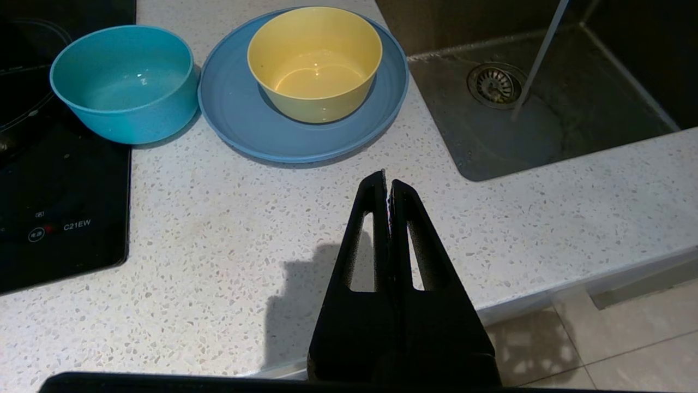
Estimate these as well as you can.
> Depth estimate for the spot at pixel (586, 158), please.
12.4 in.
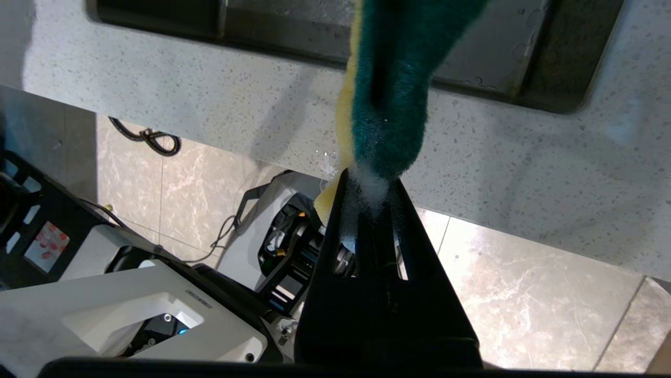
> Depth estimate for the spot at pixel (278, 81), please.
12.6 in.
